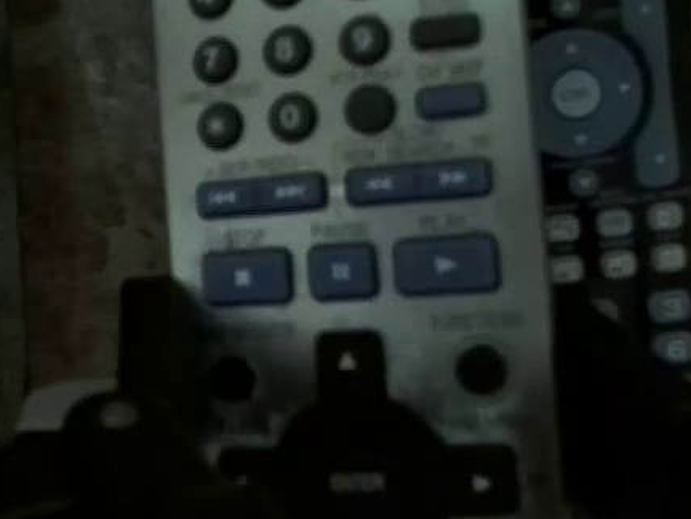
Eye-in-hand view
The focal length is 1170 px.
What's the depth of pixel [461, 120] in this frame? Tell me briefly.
Depth: 15.3 cm.

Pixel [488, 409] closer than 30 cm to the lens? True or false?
true

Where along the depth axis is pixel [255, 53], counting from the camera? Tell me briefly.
I'd estimate 15.6 cm.

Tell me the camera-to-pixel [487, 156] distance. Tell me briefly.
Roughly 15.3 cm.

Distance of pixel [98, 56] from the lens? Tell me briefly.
25.3 cm from the camera.

